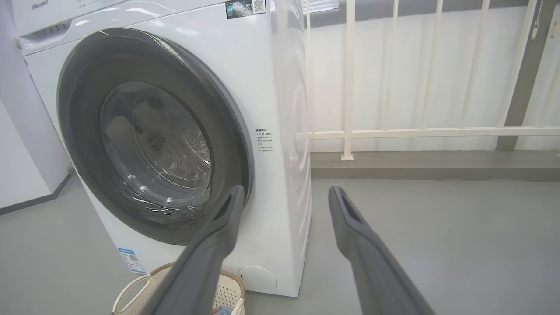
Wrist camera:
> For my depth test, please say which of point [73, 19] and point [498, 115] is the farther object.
Point [498, 115] lies farther out.
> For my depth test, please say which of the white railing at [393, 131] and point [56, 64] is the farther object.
The white railing at [393, 131] lies farther out.
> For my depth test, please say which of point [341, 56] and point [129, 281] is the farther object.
Point [341, 56] lies farther out.
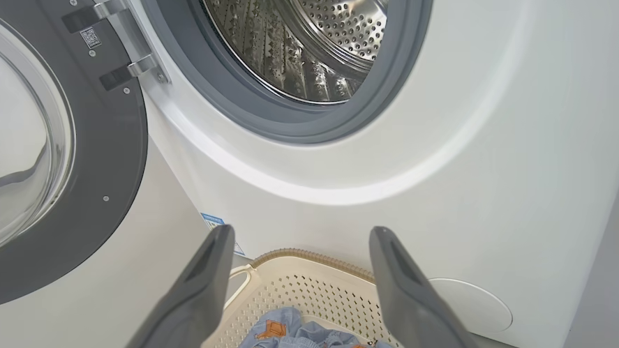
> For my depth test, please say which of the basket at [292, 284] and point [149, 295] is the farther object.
Point [149, 295] lies farther out.
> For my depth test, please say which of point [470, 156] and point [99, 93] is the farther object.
Point [99, 93] lies farther out.
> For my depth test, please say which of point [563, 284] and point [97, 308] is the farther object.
Point [97, 308] lies farther out.
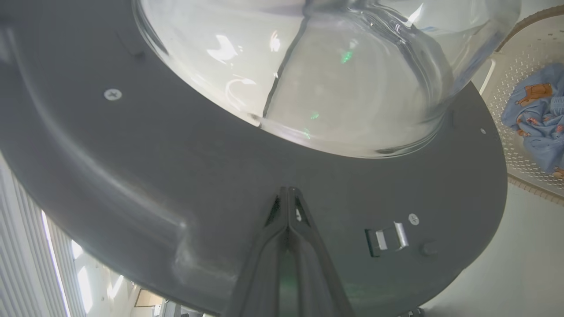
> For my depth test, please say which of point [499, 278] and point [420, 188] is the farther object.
Point [499, 278] lies farther out.
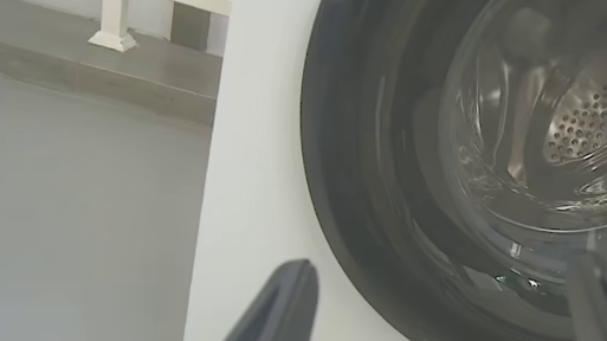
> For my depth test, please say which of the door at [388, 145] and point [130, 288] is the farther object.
Point [130, 288] lies farther out.
